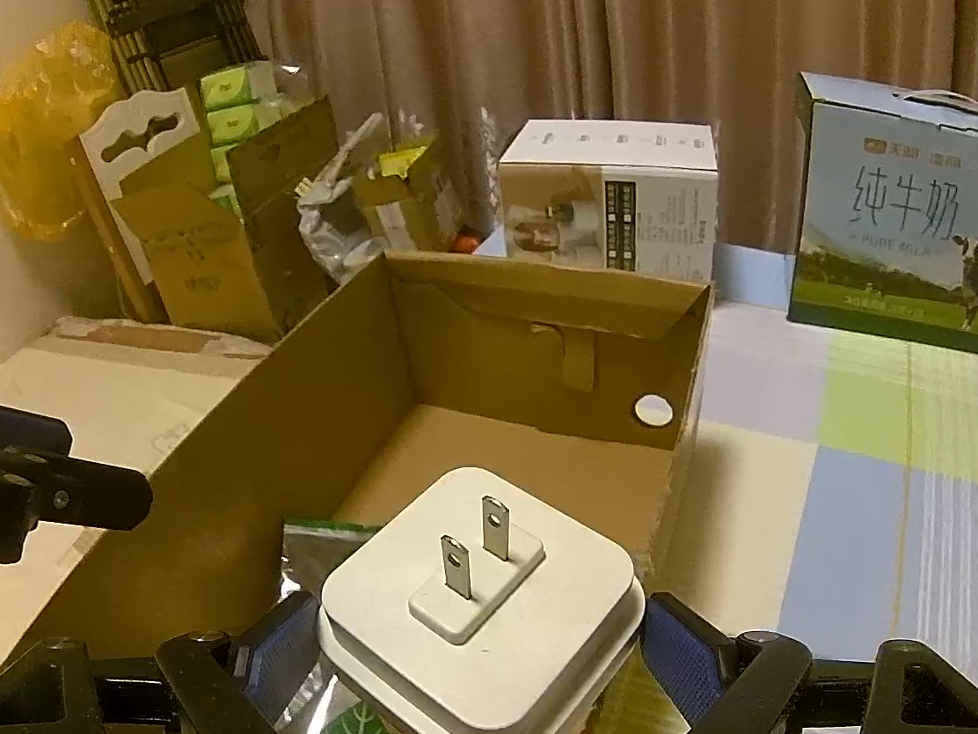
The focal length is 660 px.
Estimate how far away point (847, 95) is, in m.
0.399
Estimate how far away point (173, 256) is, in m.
1.078
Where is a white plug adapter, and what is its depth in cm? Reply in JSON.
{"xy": [485, 617], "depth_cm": 11.9}
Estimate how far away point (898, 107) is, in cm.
38.0
